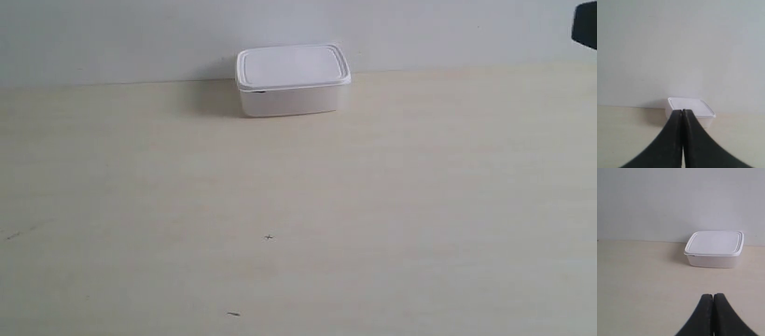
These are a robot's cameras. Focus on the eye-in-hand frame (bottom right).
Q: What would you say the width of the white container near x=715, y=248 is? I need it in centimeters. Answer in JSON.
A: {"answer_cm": 19.4}
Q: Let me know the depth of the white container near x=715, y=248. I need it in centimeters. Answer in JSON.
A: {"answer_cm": 63.1}
